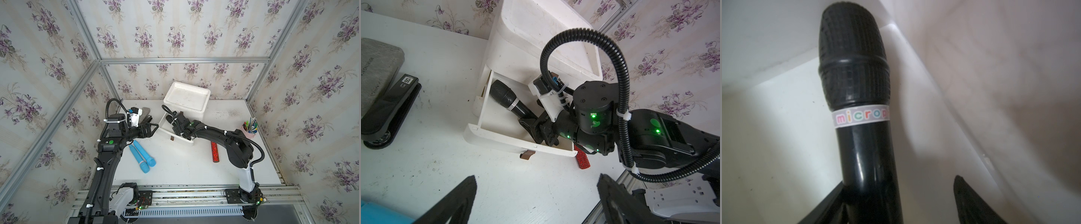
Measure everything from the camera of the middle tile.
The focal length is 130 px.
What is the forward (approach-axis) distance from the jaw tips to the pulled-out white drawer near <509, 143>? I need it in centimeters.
9.8 cm
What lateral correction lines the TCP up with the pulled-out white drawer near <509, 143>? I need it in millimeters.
left by 48 mm
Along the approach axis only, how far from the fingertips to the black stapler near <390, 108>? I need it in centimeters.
14.7 cm
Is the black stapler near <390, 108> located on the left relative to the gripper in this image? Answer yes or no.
yes
